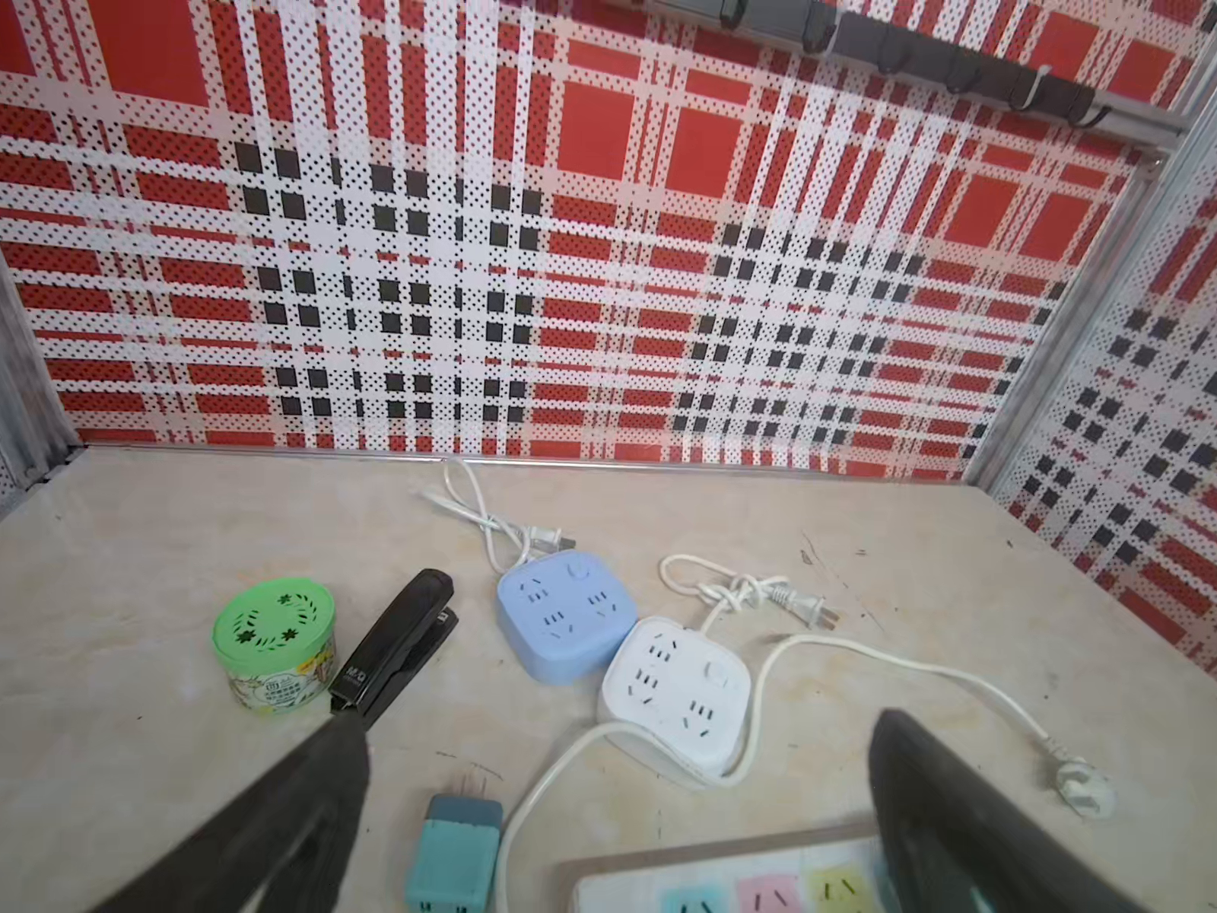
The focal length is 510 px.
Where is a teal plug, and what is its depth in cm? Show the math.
Position in the image: (451, 873)
Edges: (418, 849), (495, 864)
Span in pixels = √((495 - 418)² + (864 - 849)²) = 78 px
True span ≈ 4.0 cm
Depth = focal length × true span / span in pixels = 510 × 4.0 / 78 = 26.2 cm
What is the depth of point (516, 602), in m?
0.406
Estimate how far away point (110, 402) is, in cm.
53.5
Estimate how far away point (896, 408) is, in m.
0.754
